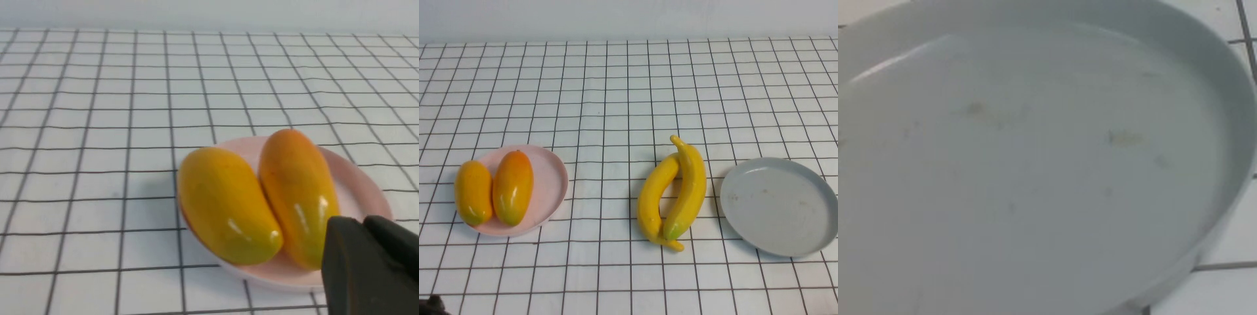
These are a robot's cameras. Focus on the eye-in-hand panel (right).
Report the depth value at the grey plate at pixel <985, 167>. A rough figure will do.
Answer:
Somewhere near 0.34 meters.
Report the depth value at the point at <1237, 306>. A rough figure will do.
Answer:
Somewhere near 0.28 meters.
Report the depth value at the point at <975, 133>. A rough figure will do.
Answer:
Somewhere near 0.36 meters.
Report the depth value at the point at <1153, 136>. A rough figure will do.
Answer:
Somewhere near 0.34 meters.
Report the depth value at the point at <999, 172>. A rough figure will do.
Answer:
Somewhere near 0.34 meters.
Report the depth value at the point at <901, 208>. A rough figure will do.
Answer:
Somewhere near 0.33 meters.
